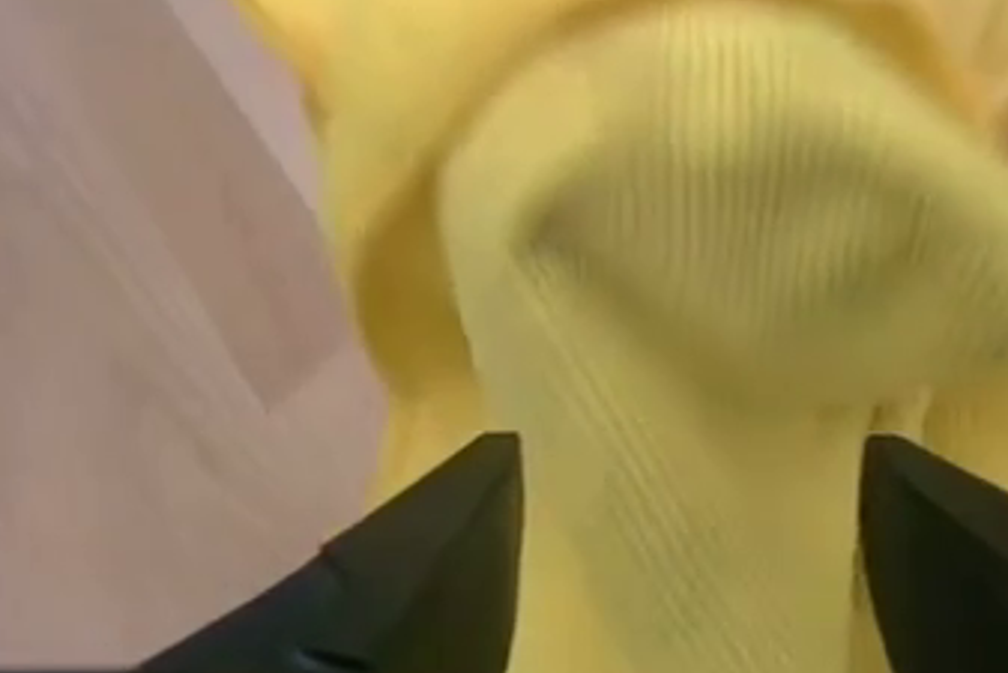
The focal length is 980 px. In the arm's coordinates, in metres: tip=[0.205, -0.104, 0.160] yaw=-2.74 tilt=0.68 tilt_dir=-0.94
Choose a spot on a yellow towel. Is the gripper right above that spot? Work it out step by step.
Yellow towel: at (821, 148)
Where the gripper would land: (731, 504)
Gap right in the image: about 0.016 m
Gap up in the image: about 0.045 m
Image right, in the arm's axes = (cos(yaw), sin(yaw)) = (cos(-2.74), sin(-2.74)) = (-0.920, -0.391)
Image up, in the arm's axes = (-sin(yaw), cos(yaw)) = (0.391, -0.920)
Move = gap right * image right + gap up * image up = 0.016 * (-0.920, -0.391) + 0.045 * (0.391, -0.920) = (0.003, -0.048) m
Goal = tip + move = (0.205, -0.104) + (0.003, -0.048) = (0.208, -0.152) m
Length of the move = sqrt(0.003^2 + (-0.048)^2) = 0.048 m
Lined up (within 0.02 m)? 0.048 >= 0.02, so no
